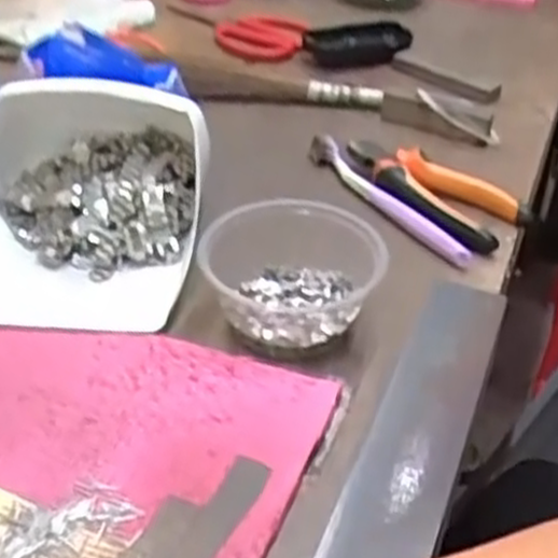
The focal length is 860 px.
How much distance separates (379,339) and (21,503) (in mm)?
214

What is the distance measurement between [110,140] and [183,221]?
86mm

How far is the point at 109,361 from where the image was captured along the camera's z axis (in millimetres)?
481

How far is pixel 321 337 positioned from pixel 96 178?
0.642 ft

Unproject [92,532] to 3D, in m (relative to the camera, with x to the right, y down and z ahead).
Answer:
(-0.082, 0.112, 0.394)

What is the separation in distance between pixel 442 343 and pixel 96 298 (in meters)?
0.210

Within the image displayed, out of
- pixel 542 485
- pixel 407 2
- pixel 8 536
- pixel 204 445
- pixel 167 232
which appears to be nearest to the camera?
pixel 8 536

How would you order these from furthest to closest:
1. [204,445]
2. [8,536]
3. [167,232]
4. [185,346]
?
[167,232] → [185,346] → [204,445] → [8,536]

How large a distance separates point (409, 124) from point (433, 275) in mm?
212

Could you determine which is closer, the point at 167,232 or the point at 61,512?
the point at 61,512

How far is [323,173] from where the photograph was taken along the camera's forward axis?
2.193 feet

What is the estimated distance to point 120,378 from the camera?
47.2 centimetres

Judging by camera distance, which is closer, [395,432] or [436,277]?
[395,432]

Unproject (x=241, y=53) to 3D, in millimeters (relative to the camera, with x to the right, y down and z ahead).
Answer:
(-38, -229, 860)

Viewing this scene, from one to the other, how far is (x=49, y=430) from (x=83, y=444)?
0.021 metres

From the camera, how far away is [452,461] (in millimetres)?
435

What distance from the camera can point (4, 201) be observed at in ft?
1.896

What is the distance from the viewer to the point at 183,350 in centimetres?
48.6

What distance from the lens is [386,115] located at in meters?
0.737

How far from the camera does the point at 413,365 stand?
48.9cm

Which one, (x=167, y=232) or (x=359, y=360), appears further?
(x=167, y=232)

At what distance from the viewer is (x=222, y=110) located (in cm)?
74.7

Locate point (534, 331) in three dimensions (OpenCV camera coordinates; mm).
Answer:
(471, 96, 1564)
